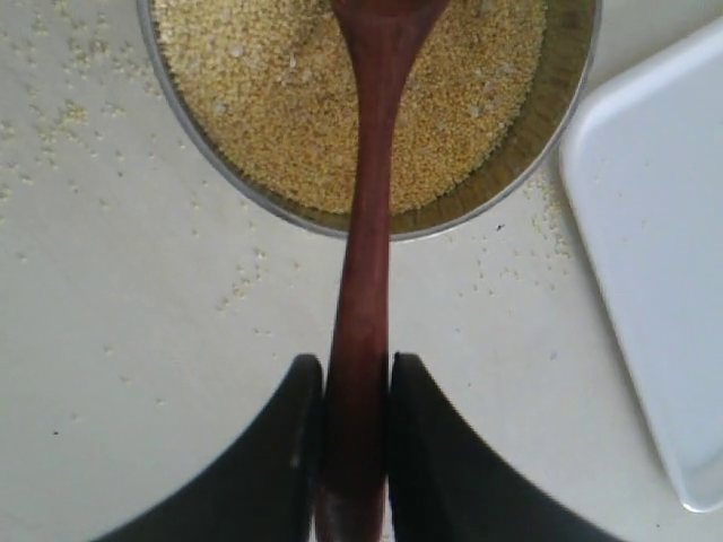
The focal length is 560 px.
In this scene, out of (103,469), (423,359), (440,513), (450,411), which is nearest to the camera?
(440,513)

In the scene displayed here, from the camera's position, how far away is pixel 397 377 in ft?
0.339

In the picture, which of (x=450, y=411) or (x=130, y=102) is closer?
(x=450, y=411)

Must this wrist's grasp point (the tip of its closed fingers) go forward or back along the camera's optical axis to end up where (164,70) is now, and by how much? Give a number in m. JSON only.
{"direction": "forward", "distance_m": 0.028}

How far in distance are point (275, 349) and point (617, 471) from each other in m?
0.214

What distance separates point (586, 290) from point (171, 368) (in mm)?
203

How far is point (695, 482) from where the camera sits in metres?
0.333

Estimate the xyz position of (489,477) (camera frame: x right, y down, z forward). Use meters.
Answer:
(0.017, 0.030, 0.074)

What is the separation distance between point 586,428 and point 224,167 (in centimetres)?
25.0

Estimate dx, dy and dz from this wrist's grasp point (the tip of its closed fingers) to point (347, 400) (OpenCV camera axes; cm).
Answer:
(-0.2, -0.4, -2.0)

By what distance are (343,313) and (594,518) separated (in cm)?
29.0

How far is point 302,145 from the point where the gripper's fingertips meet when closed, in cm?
9.2

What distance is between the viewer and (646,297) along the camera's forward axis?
298 millimetres

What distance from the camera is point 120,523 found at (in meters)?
0.233

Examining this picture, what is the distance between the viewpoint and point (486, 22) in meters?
0.192

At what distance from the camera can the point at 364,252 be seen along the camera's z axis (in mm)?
109

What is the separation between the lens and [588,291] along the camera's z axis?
287 millimetres

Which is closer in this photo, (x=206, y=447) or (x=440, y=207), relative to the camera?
(x=440, y=207)

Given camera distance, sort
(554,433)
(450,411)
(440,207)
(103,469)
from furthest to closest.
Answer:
(554,433), (103,469), (440,207), (450,411)

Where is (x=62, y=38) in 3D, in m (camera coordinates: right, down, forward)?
(-0.102, -0.072, 0.193)

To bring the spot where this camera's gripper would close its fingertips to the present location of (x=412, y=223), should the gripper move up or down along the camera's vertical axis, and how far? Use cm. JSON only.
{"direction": "up", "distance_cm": 4.0}

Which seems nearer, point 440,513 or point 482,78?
point 440,513

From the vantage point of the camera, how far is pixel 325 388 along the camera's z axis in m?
0.102

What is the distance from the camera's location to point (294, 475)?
7.3 cm

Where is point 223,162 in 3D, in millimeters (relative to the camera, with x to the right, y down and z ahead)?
(-39, -24, 158)

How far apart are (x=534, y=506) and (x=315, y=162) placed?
136mm

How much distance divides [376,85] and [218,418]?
167mm
